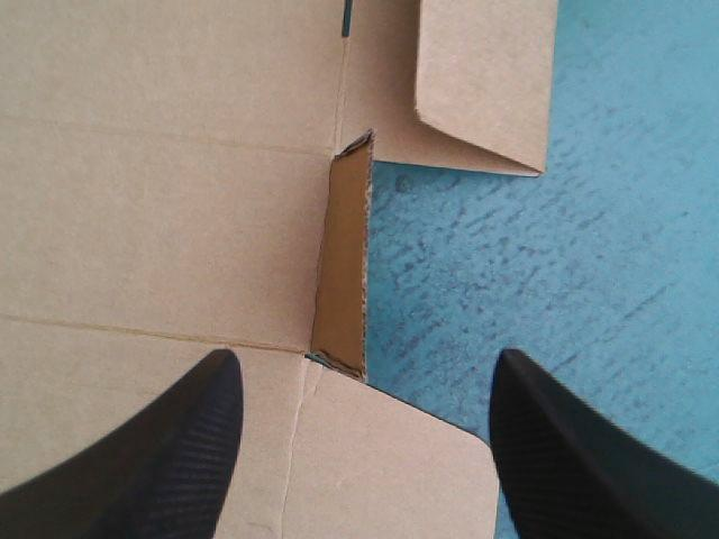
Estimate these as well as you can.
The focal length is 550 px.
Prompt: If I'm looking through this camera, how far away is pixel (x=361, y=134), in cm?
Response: 27.6

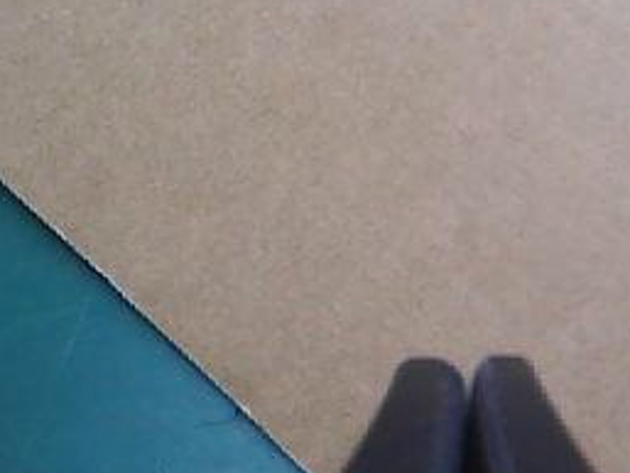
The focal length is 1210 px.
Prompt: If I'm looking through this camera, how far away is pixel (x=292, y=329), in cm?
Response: 23.3

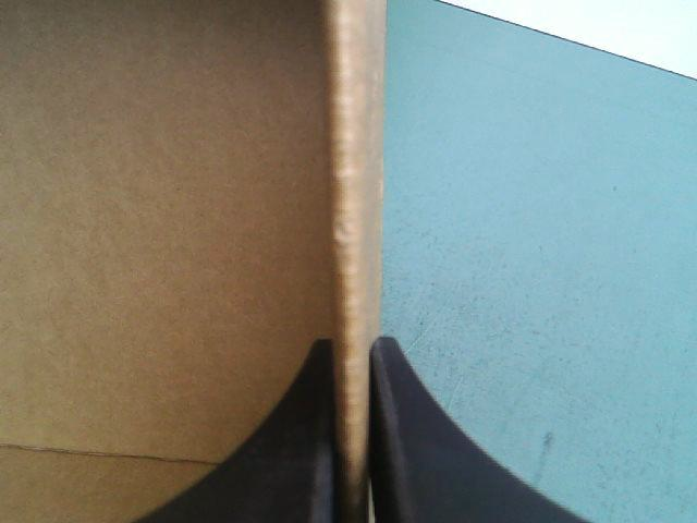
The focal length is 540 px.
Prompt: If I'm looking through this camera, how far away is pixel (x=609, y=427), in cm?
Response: 39.1

